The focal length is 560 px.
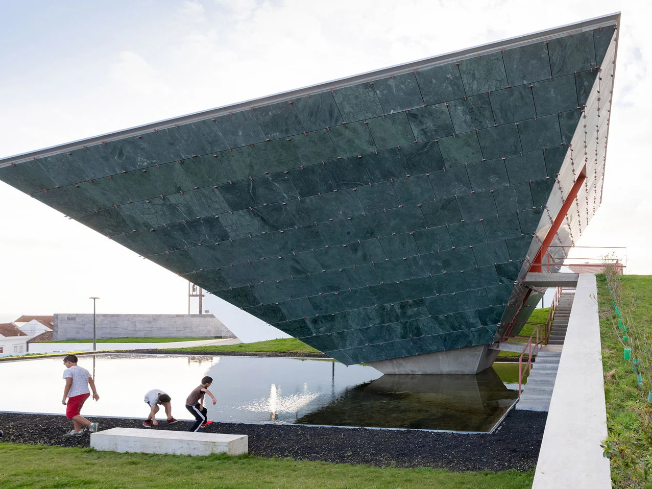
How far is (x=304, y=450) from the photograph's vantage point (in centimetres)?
825

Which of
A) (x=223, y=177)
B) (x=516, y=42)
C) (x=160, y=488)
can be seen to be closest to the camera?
(x=160, y=488)

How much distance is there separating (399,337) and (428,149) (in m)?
6.36

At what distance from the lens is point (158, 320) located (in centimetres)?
4649

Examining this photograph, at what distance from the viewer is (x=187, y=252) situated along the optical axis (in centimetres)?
1443

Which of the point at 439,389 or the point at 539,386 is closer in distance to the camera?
the point at 539,386

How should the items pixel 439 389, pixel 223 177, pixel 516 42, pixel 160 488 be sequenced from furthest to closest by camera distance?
pixel 439 389
pixel 223 177
pixel 516 42
pixel 160 488

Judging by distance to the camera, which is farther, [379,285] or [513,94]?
[379,285]

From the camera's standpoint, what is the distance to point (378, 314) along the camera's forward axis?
15.8 meters

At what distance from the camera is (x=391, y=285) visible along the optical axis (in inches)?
588

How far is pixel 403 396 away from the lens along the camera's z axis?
14.2 meters

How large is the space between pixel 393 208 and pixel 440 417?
15.7 ft

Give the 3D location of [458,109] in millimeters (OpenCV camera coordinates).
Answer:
(2684, -2741, 11623)

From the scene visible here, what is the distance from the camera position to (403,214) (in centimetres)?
1348

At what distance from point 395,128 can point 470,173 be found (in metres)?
2.08

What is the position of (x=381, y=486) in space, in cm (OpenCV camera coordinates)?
(60, 262, 614)

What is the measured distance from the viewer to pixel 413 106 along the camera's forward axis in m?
11.6

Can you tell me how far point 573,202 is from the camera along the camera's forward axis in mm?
18321

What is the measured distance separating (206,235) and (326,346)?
5207 mm

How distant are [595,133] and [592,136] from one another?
11 cm

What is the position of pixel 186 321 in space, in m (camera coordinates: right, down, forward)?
(-11.86, 6.58, 47.29)

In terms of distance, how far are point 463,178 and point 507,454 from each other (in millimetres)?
6728

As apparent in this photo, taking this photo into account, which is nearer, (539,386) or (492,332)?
(539,386)
